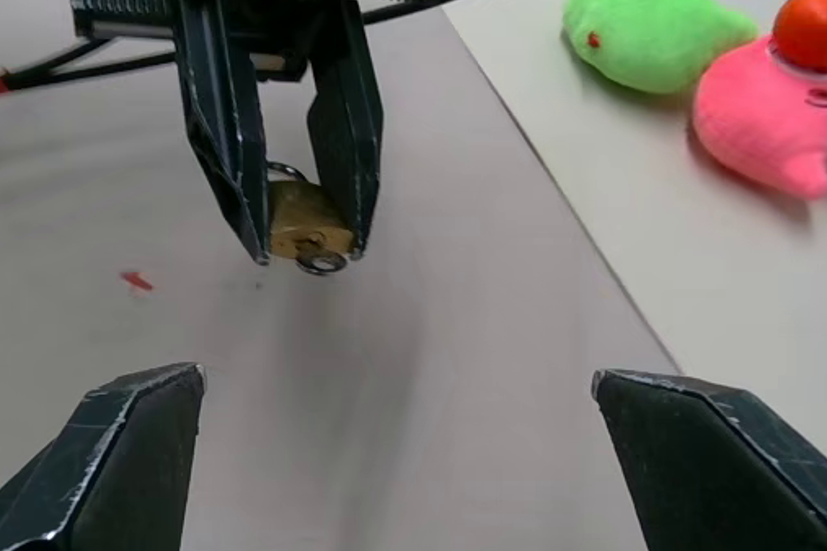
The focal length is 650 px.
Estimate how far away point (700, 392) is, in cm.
7.8
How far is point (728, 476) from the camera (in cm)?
7.1
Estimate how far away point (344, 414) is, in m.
0.247
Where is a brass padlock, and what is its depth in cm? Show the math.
Location: (312, 235)
Endpoints: (271, 227), (344, 227)
Span in pixels = 344 - 271 = 73 px
Physical span ≈ 1.9 cm
Distance = focal length × physical span / span in pixels = 650 × 1.9 / 73 = 16.9 cm
